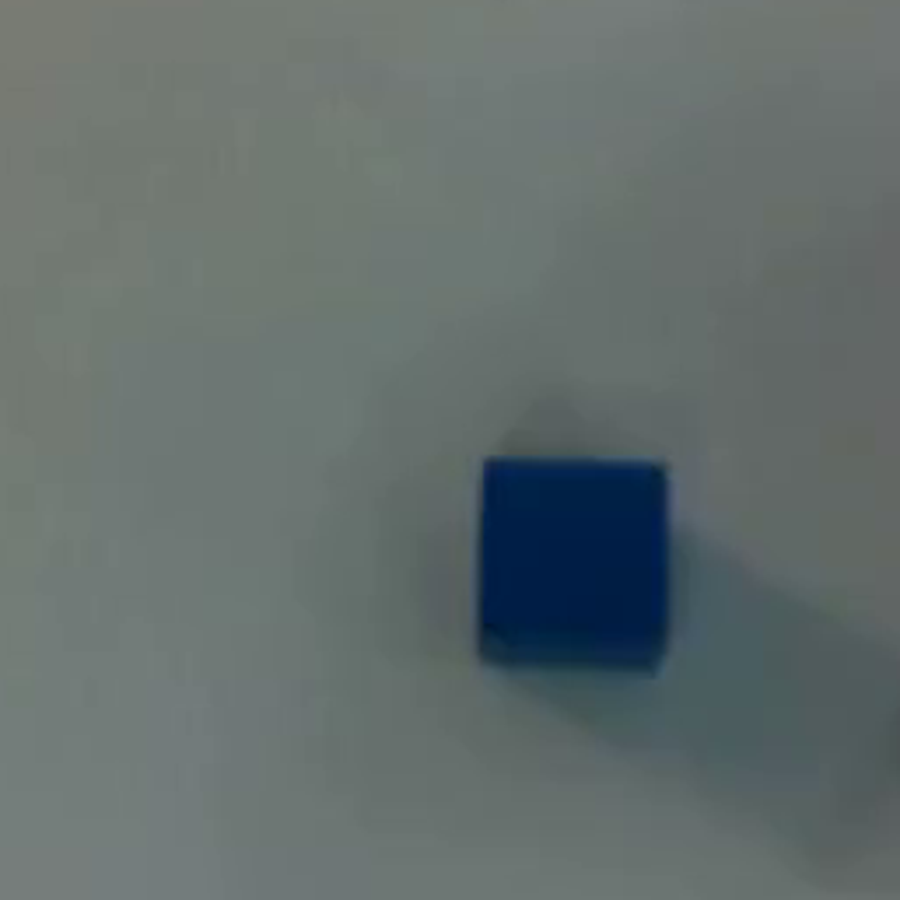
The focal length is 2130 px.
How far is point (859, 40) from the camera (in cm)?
36.0
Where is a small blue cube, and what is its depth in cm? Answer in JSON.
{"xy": [569, 527], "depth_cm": 32.1}
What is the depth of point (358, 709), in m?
0.35
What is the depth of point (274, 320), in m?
0.36
